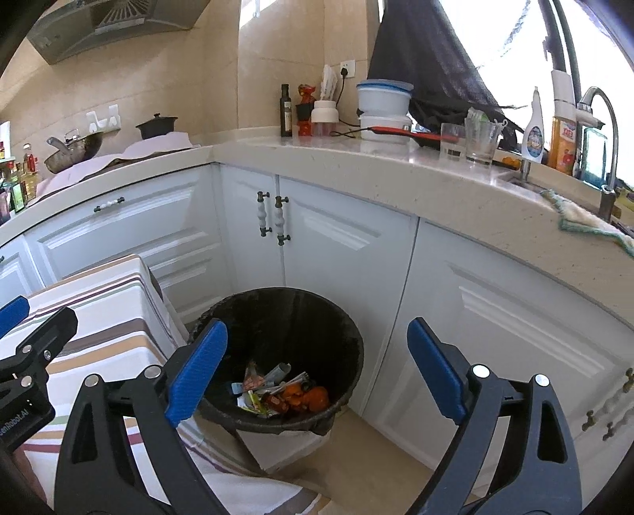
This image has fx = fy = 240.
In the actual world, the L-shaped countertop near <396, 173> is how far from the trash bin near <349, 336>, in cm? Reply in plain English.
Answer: The real-world distance between the L-shaped countertop near <396, 173> and the trash bin near <349, 336> is approximately 25.3 centimeters.
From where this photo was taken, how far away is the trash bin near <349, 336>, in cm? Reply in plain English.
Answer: The trash bin near <349, 336> lies at roughly 37.2 centimeters from the camera.
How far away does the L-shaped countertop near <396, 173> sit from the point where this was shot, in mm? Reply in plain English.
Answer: In this image, the depth of the L-shaped countertop near <396, 173> is roughly 272 millimeters.
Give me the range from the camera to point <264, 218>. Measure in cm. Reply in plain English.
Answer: Point <264, 218> sits 58.8 centimeters from the camera.
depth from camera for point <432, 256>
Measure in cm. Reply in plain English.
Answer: In camera coordinates, point <432, 256> has a depth of 30.5 centimeters.
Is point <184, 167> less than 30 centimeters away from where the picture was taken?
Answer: No
